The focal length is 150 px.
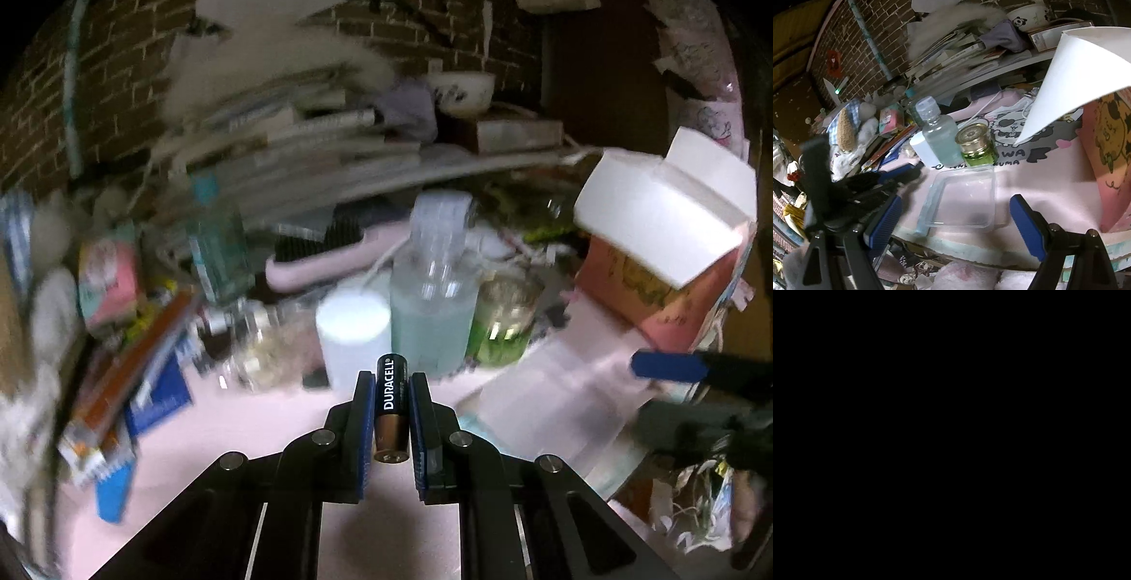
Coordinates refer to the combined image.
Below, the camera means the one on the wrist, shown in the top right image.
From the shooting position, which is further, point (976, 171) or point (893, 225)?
point (976, 171)

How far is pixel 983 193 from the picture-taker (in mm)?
168

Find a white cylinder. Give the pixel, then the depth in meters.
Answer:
(920, 146), 0.232 meters

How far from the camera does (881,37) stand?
637 mm

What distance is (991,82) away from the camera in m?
0.35

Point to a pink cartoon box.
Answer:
[1119, 159]

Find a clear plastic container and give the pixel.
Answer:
[964, 199]

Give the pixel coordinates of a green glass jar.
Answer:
[976, 147]

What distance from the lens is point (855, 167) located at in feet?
1.16

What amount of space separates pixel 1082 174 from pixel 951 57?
0.38 m

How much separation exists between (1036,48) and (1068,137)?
0.20 metres

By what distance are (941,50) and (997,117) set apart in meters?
0.25

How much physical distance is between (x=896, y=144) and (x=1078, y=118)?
1.310ft

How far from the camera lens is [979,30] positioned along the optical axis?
0.38 metres

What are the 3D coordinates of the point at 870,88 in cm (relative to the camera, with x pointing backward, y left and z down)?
(-91.4, 57.0, -40.1)

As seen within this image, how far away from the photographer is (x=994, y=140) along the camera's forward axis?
0.24 metres

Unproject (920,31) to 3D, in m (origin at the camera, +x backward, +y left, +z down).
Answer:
(-0.433, 0.117, -0.410)

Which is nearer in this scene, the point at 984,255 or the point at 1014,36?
the point at 984,255

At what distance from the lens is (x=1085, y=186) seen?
4.22 inches

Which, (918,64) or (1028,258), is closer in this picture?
(1028,258)

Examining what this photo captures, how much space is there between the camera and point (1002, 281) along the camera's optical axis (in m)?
0.20
